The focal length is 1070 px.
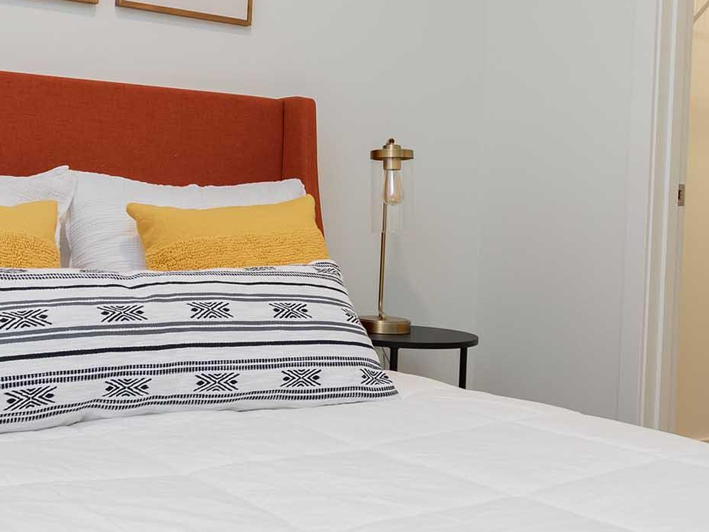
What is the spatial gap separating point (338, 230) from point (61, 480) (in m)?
1.94

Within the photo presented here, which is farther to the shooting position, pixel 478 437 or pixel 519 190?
pixel 519 190

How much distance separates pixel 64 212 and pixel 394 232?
1.26 meters

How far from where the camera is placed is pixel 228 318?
74.9 inches

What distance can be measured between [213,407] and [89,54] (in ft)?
4.25

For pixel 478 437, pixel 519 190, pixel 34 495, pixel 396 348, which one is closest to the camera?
pixel 34 495

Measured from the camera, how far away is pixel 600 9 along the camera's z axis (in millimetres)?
3179

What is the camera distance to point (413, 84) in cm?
338

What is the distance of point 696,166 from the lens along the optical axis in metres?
4.34

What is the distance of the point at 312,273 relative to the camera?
7.08 feet

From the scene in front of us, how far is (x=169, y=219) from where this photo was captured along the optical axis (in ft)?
7.39

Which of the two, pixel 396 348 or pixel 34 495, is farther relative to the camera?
pixel 396 348

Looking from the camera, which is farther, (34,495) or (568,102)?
(568,102)

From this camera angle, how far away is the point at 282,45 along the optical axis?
3.10 meters

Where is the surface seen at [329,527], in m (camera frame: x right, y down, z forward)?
(-0.03, 0.29, 1.19)

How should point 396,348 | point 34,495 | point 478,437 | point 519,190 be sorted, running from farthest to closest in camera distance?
point 519,190
point 396,348
point 478,437
point 34,495

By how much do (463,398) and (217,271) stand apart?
55cm

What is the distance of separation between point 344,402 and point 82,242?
70 cm

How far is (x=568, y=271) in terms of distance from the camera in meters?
3.25

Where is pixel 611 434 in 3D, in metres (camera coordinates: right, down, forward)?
(0.42, 0.28, 1.76)

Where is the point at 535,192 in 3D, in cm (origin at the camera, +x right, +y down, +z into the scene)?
(56, -23, 337)

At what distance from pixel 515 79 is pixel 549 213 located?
46 cm

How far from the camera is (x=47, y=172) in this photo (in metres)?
2.48
